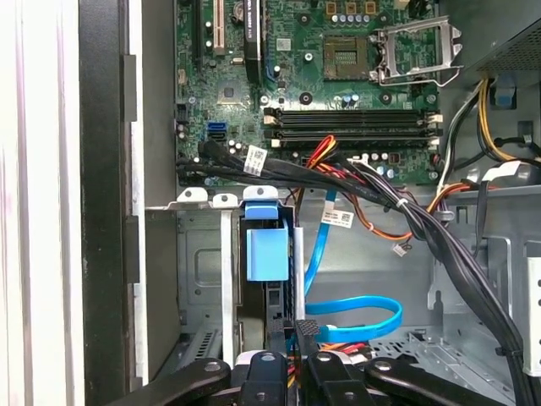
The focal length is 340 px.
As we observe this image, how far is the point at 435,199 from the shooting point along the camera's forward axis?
11.49 inches

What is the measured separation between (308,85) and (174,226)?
180 mm

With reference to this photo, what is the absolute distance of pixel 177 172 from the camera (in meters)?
0.292

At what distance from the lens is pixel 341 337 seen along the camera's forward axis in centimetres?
16.5

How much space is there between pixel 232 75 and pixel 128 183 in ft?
0.629

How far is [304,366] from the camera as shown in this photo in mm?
118

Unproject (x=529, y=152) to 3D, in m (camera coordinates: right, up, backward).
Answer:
(0.253, 0.052, -0.321)

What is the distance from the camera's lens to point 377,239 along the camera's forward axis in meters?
0.328

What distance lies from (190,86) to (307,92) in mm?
108

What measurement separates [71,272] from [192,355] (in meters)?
0.156

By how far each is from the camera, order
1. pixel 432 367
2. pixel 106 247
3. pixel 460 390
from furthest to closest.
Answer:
pixel 432 367, pixel 106 247, pixel 460 390

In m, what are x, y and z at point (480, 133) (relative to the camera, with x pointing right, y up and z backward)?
(0.188, 0.065, -0.294)

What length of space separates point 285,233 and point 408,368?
0.273ft

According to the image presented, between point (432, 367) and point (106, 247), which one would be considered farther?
point (432, 367)

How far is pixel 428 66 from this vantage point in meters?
0.310

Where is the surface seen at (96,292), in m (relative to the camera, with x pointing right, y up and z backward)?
(-0.078, -0.039, -0.150)

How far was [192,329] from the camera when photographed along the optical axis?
1.043ft

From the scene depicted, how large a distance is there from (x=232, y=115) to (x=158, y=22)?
0.309 ft

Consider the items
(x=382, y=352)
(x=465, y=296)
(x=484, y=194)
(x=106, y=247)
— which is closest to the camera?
(x=106, y=247)

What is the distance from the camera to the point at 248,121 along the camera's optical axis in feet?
1.015

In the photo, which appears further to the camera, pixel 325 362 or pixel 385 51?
pixel 385 51

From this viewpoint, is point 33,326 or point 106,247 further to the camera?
point 33,326

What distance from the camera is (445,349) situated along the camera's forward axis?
11.73 inches
